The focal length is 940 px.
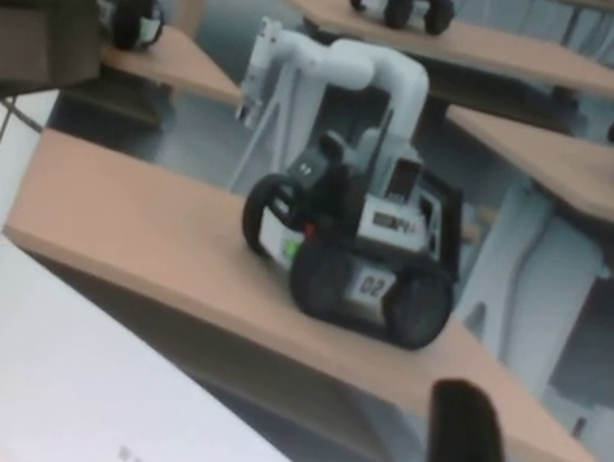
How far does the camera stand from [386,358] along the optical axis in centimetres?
19.3

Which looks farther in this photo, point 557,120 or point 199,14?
point 199,14

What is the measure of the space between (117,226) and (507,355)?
0.360ft

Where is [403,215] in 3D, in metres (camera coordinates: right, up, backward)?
(0.020, 0.003, -0.194)

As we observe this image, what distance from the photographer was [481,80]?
188 millimetres

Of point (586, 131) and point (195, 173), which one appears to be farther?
point (195, 173)

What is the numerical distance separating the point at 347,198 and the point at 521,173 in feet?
0.12

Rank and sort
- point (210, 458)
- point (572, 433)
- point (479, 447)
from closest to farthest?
point (479, 447) < point (572, 433) < point (210, 458)

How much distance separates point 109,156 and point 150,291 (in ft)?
0.14

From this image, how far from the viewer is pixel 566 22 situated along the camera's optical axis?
0.586 ft

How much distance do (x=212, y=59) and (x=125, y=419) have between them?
0.301 feet

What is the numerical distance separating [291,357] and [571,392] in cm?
6.1

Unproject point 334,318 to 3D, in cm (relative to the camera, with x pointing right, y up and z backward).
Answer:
(0.6, -1.9, -20.1)

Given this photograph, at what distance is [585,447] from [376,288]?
51 mm

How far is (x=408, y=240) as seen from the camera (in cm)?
19.3

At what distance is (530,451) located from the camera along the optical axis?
177 millimetres

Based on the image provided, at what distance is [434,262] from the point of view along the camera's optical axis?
7.49 inches

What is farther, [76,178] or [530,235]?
[76,178]

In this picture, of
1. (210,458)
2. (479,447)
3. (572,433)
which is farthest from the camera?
(210,458)

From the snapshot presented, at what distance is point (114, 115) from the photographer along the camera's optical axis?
252mm

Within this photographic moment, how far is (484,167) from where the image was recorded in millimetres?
187

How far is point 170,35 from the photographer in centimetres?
24.2

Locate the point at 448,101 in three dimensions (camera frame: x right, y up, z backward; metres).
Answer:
(0.029, 0.026, -0.192)
